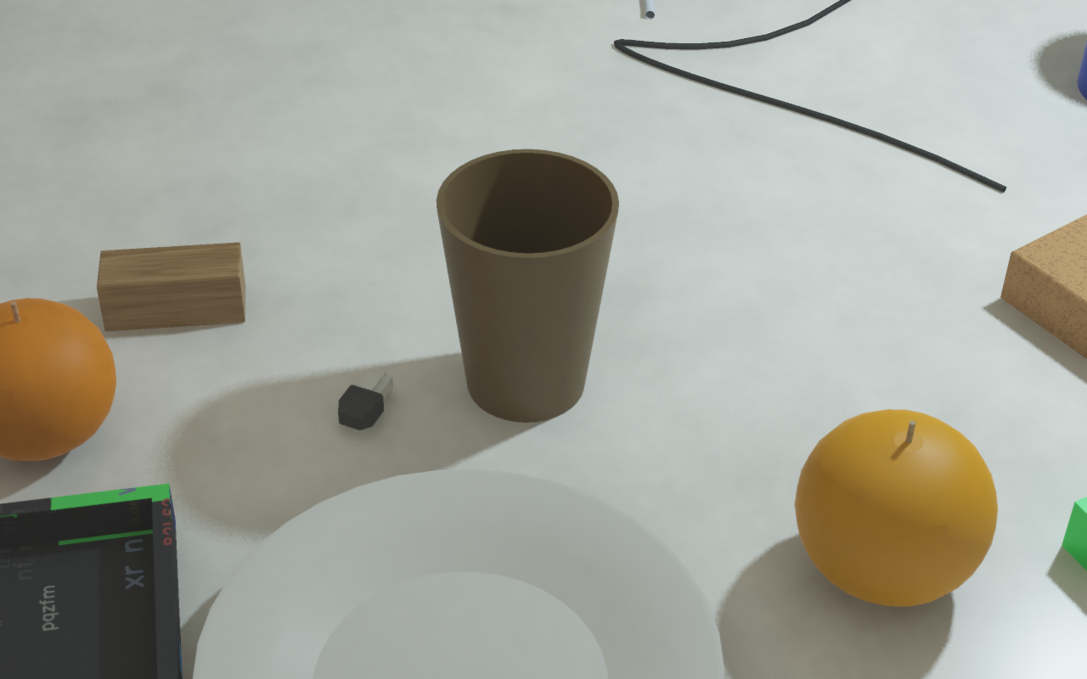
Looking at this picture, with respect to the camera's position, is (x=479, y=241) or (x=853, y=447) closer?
(x=853, y=447)

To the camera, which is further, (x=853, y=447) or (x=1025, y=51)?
(x=1025, y=51)

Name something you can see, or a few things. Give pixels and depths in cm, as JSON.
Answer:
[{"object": "plug", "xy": [364, 401], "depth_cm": 82.2}]

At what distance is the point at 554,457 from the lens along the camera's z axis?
812 millimetres

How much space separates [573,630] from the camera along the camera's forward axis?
73.0cm

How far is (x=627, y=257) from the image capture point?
925 millimetres

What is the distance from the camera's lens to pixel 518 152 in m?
0.809

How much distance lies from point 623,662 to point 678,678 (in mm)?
27

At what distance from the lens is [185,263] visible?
2.851 ft

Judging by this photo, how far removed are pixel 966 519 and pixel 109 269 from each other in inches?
16.73

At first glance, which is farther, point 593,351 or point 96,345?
point 593,351

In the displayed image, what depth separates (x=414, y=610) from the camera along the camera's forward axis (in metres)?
0.737

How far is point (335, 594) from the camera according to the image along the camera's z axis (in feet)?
2.423

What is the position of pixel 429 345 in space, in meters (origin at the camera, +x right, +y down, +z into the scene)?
(-0.056, 0.003, 0.870)

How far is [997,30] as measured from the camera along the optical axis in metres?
1.104

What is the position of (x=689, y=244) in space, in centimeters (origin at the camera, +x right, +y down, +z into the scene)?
(7.7, -5.0, 93.5)

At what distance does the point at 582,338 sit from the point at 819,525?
14.8 centimetres

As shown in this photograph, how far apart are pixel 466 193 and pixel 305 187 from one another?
0.620 ft
